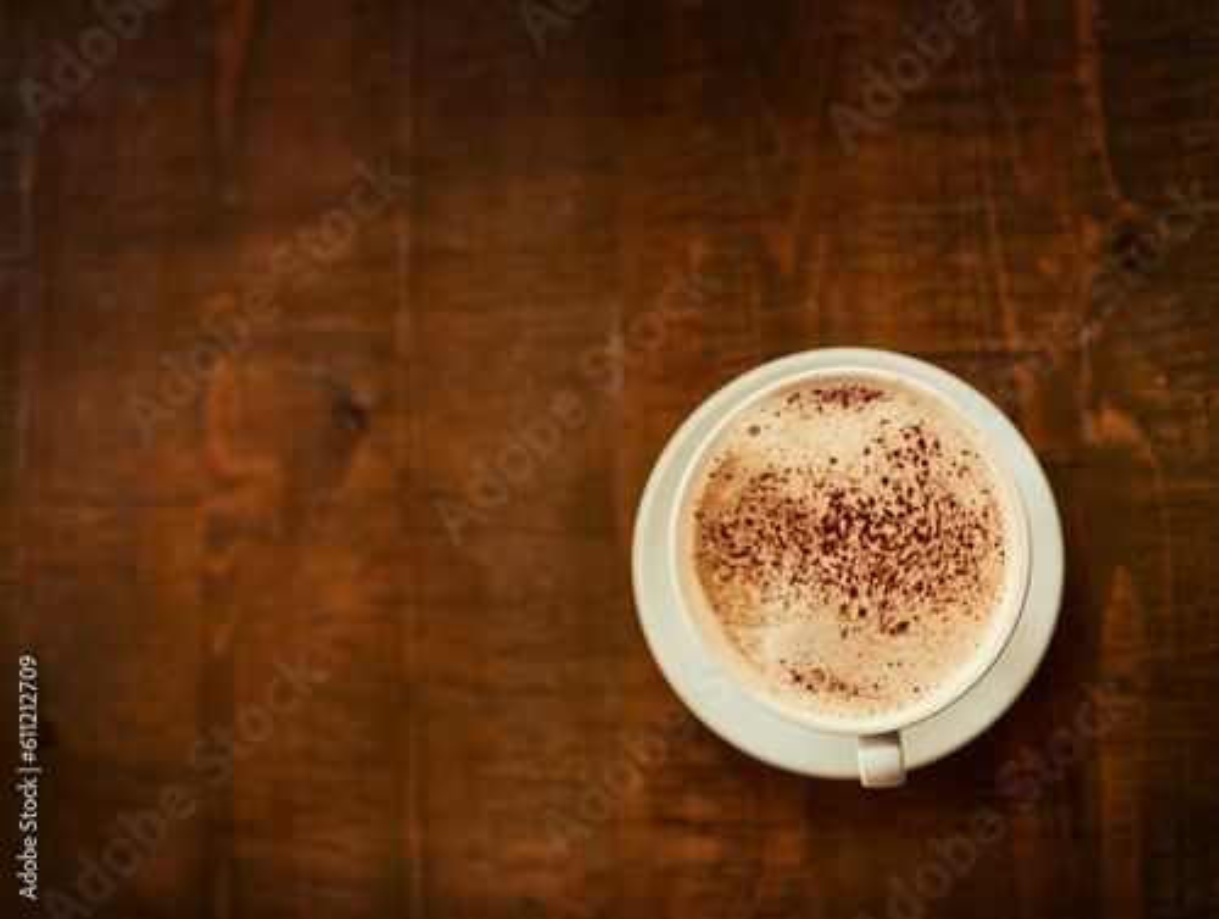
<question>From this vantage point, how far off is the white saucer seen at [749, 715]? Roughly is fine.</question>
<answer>It's 40cm away.</answer>
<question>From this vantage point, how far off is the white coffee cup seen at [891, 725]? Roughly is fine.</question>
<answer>It's 36cm away.</answer>
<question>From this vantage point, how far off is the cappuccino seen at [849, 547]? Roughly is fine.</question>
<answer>It's 38cm away.</answer>
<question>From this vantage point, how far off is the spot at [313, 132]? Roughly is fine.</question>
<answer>It's 46cm away.</answer>
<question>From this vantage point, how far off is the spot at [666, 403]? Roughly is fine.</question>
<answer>It's 44cm away.</answer>
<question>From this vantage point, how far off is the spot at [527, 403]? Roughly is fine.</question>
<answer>It's 44cm away.</answer>
